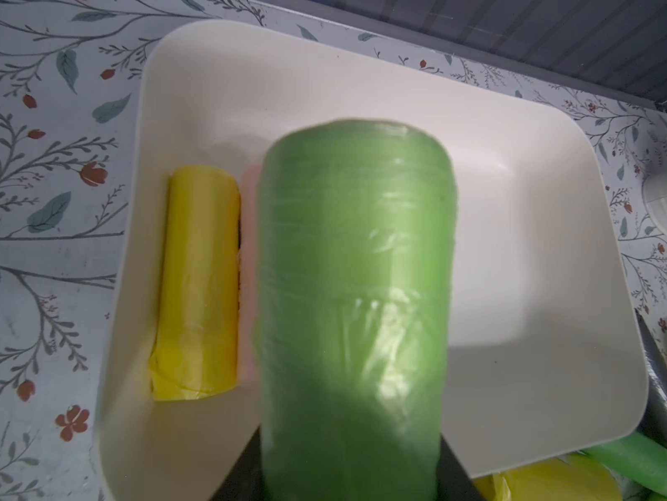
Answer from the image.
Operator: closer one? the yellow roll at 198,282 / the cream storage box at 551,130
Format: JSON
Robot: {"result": "yellow roll"}
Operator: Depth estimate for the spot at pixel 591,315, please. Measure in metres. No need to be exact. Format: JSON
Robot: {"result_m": 0.24}
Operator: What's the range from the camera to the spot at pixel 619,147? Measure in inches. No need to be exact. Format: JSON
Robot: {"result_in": 16}
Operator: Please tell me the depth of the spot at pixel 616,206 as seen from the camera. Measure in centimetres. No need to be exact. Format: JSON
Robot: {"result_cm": 37}
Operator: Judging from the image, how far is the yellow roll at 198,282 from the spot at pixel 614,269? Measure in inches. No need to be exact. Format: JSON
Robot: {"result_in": 13}
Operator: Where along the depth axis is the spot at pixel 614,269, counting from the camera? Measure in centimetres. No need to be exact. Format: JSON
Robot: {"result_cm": 23}
